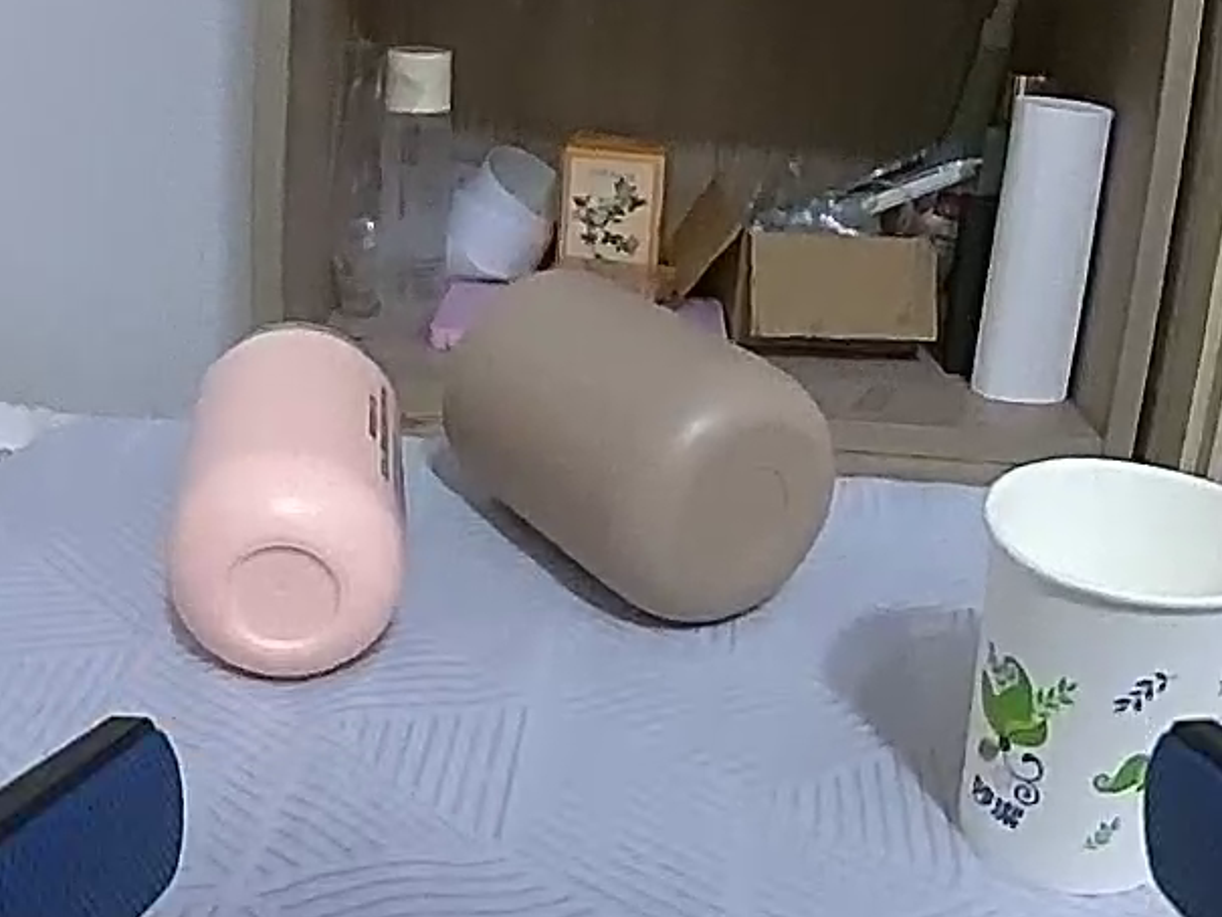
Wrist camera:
So that the arms' paths don't cross, which object should the left-hand arm in the image handle, the pink cup at (285, 532) or the white leaf-print paper cup at (1172, 633)?

The pink cup

To nest the pink cup at (285, 532) onto the white leaf-print paper cup at (1172, 633), which horizontal direction must the pink cup at (285, 532) move as the camera sees it: left or right?

Right

